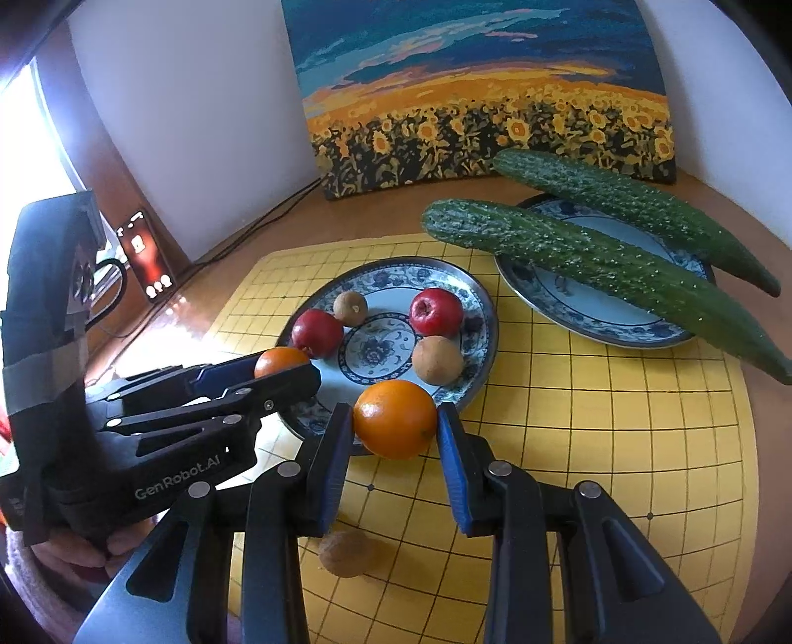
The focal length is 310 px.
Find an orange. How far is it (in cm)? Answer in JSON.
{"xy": [394, 416], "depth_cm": 10.9}
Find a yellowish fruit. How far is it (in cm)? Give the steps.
Position in the image: (438, 363)
Opposite edges: (412, 360), (463, 360)
Size in pixels = 463 - 412 = 51 px
Real size ≈ 2.6 cm
Distance from the camera = focal length · real size / size in pixels = 310 · 2.6 / 51 = 15.8 cm
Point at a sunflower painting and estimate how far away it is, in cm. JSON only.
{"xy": [414, 90], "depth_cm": 28.6}
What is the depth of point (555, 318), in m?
0.15
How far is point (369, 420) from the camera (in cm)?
11.1
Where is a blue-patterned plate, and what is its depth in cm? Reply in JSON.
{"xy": [578, 307], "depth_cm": 16.4}
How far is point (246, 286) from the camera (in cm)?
31.5
